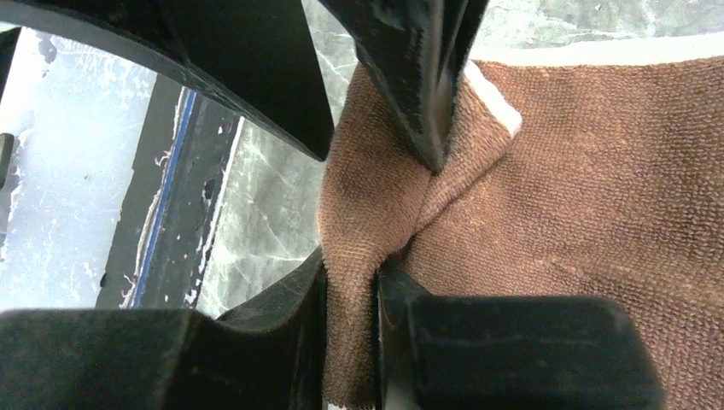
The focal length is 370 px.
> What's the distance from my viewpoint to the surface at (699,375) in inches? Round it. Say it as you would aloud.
four inches
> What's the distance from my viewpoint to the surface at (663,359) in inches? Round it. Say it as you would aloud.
four inches
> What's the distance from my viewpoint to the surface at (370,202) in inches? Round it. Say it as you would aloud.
four inches
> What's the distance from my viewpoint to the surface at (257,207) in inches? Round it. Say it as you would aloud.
nine inches
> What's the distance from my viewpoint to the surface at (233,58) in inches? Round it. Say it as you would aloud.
four inches
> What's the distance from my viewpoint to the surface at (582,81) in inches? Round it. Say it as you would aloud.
five inches
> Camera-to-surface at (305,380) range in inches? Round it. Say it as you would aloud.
three inches
